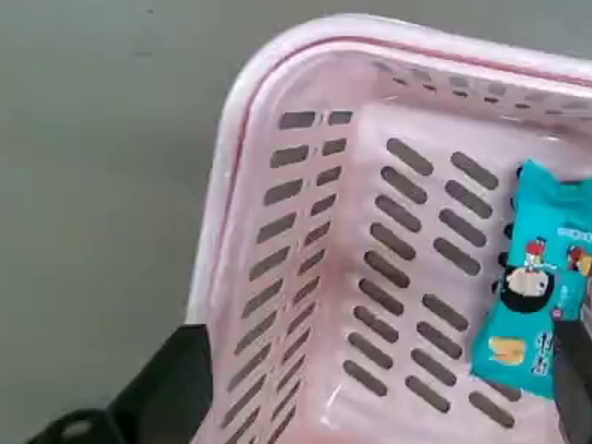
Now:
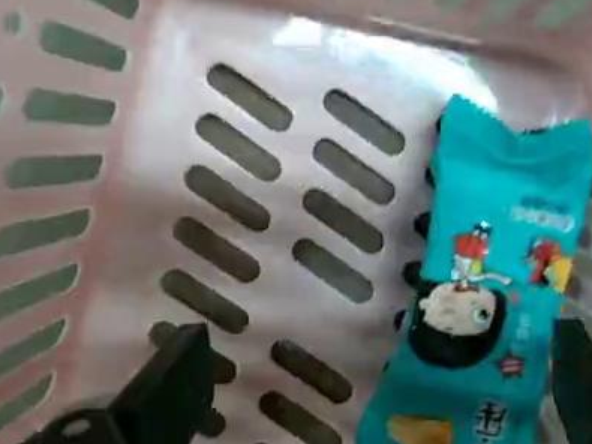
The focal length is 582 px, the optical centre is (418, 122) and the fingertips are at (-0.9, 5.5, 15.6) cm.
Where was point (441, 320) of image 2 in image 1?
[518, 287]
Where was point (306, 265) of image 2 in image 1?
[441, 252]
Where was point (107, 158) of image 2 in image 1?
[338, 194]
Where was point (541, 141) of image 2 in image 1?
[578, 189]
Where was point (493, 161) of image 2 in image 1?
[550, 199]
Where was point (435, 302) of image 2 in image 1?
[515, 278]
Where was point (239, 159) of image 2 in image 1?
[404, 192]
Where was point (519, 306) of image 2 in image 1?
[561, 282]
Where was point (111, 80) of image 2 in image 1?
[341, 156]
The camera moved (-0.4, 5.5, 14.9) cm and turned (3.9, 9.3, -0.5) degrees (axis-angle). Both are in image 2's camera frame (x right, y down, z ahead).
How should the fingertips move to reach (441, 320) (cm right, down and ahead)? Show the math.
In image 1: (518, 287)
Lens distortion: small, but the parallax is too slight for a reliable depth
Estimated depth ≈ 17.5 cm
Right of the camera = (x - centre x) * depth / focal length = (441 - 418) * 17.5 / 582 = 0.7 cm
Down from the camera = (y - centre y) * depth / focal length = (320 - 122) * 17.5 / 582 = 6.0 cm
Offset = (right, down, depth) - fingertips = (0.7, 6.0, 17.5) - (-0.9, 5.5, 15.6) = (1.6, 0.5, 1.9) cm
Is that point where the fingertips would close? no
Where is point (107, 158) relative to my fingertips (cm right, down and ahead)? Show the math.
In image 1: (338, 194)
Lens distortion: small
Without the rotation = (338, 194) rotated by (-3.9, -9.3, 0.5) degrees = (236, 237)
Parallax in x = 236 - 107 = 129 px
Pixels from centre = 236 - 418 = -182 px
Depth = (focal length * move right - pixels from centre * move ahead) / parallax = (582 * (-0.4) - (-182) * 14.9) / 129 = (-232.8 - (-2711.8)) / 129 = 2479 / 129 = 19.2 cm
Right of the camera = (x - centre x) * depth / focal length = (107 - 418) * 19.2 / 582 = -10.3 cm
Down from the camera = (y - centre y) * depth / focal length = (158 - 122) * 19.2 / 582 = 1.2 cm
Offset = (right, down, depth) - fingertips = (-10.3, 1.2, 19.2) - (-0.9, 5.5, 15.6) = (-9.4, -4.3, 3.6) cm
Is that point where the fingertips would close? no
